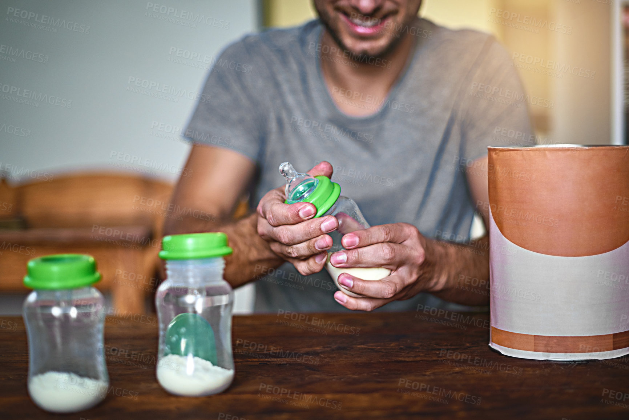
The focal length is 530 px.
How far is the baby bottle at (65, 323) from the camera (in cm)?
59.6
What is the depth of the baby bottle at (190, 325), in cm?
63.1
